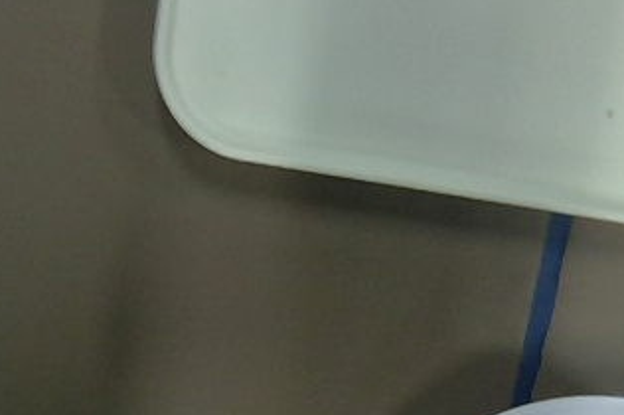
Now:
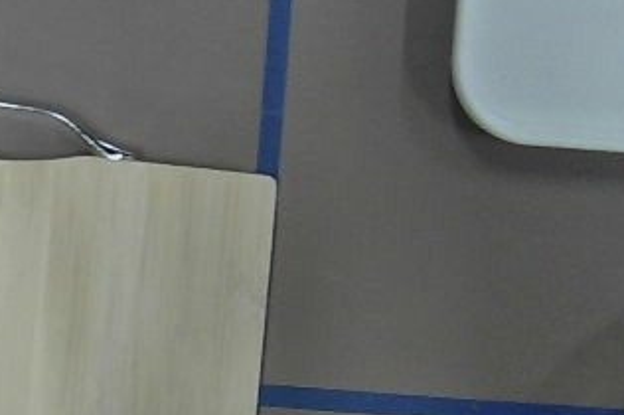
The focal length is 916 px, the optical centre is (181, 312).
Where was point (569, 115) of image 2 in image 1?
[296, 128]
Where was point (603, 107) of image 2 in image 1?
[337, 122]
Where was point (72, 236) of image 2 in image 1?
out of view
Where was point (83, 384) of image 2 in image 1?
out of view
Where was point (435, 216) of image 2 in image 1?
[128, 237]
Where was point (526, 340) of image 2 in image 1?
[230, 393]
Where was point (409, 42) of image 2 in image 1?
[105, 18]
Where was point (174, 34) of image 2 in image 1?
out of view
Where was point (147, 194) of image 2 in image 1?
out of view
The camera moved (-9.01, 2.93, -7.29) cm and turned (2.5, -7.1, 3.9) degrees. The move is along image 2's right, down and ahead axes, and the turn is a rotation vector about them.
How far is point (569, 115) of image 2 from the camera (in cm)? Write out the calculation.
Same point in image 1: (296, 128)
Lens distortion: small
With the camera's turn undone = (296, 128) rotated by (-2.5, 7.1, -3.9) degrees = (400, 154)
Parallax in x = 400 - 569 = -169 px
Pixels from centre = 400 - 181 = 219 px
Depth = (focal length × move right - pixels from centre × move ahead) / parallax = (916 × (-9.01) - 219 × (-7.29)) / (-169) = (-8253.16 - (-1596.51)) / (-169) = -6656.65 / (-169) = 39.4 cm
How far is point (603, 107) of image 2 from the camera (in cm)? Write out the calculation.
Same point in image 1: (337, 122)
Lens distortion: small
With the camera's turn undone = (337, 122) rotated by (-2.5, 7.1, -3.9) degrees = (443, 144)
Parallax in x = 443 - 603 = -160 px
Pixels from centre = 443 - 181 = 262 px
Depth = (focal length × move right - pixels from centre × move ahead) / parallax = (916 × (-9.01) - 262 × (-7.29)) / (-160) = (-8253.16 - (-1909.98)) / (-160) = -6343.18 / (-160) = 39.6 cm
